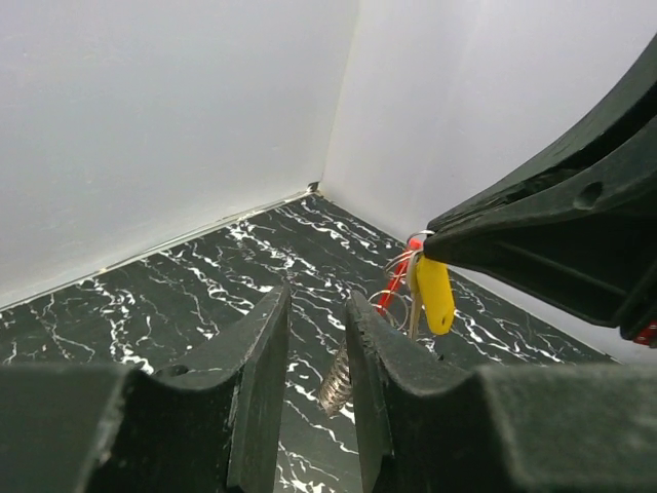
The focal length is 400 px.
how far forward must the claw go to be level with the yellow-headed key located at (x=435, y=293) About 3.0cm along the axis.
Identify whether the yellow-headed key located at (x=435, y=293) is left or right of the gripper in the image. Confirmed: right.
